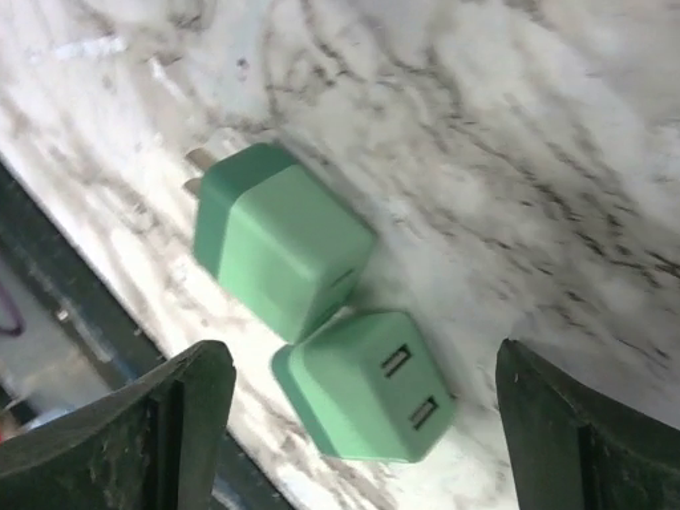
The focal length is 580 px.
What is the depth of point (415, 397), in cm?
16.6
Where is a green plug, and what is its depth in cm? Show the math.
Pixel: (356, 375)
Opposite edges: (332, 323), (401, 461)
Apparent size = √((401 - 332)² + (461 - 323)²) = 154 px
Real size ≈ 4.5 cm
Depth = focal length · real size / apparent size = 580 · 4.5 / 154 = 16.9 cm
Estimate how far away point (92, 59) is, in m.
0.213
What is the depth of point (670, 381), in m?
0.126
